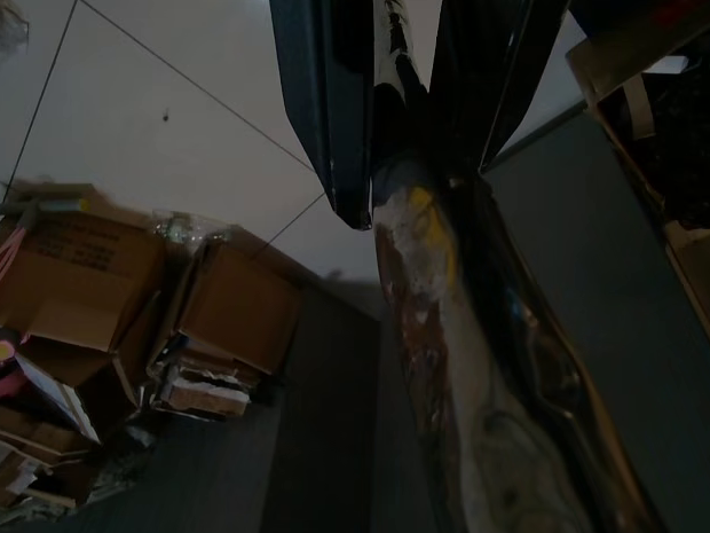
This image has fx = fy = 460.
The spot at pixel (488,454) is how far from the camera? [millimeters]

Around 50 mm

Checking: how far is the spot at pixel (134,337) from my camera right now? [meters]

Around 1.047 m

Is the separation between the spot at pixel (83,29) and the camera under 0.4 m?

No

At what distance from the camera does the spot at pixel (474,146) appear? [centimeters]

Around 7.7 cm

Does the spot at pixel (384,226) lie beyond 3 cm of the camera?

Yes

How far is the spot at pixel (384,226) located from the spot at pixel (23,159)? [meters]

Around 1.233 m

